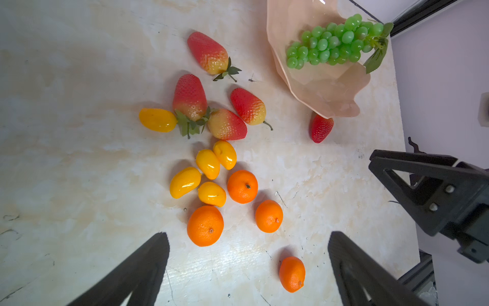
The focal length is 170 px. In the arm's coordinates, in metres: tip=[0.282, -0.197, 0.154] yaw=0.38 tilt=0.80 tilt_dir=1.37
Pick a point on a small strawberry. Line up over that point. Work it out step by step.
Small strawberry: pixel (248, 105)
Spot straight below the gripper: (195, 210)
Error right in the image: about 0.065 m
Error up in the image: about 0.128 m
Image right, in the arm's axes = (cos(yaw), sin(yaw)) = (cos(0.38), sin(0.38)) = (0.929, 0.371)
Image up, in the arm's axes = (-sin(yaw), cos(yaw)) = (-0.371, 0.929)
Move = error right * image right + error up * image up = 0.065 * (0.929, 0.371) + 0.128 * (-0.371, 0.929) = (0.013, 0.143) m
Target = tip + move = (0.282, -0.197) + (0.013, 0.143) = (0.295, -0.054) m
Length of the move = sqrt(0.013^2 + 0.143^2) = 0.144 m
Already lined up (within 0.02 m)? 0.144 >= 0.02, so no
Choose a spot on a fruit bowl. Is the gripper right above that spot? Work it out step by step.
Fruit bowl: pixel (325, 86)
Spot straight below the gripper: (195, 210)
Error right in the image: about 0.251 m
Error up in the image: about 0.208 m
Image right, in the arm's axes = (cos(yaw), sin(yaw)) = (cos(0.38), sin(0.38)) = (0.929, 0.371)
Image up, in the arm's axes = (-sin(yaw), cos(yaw)) = (-0.371, 0.929)
Move = error right * image right + error up * image up = 0.251 * (0.929, 0.371) + 0.208 * (-0.371, 0.929) = (0.156, 0.286) m
Target = tip + move = (0.282, -0.197) + (0.156, 0.286) = (0.438, 0.089) m
Length of the move = sqrt(0.156^2 + 0.286^2) = 0.326 m
Lined up (within 0.02 m)? 0.326 >= 0.02, so no
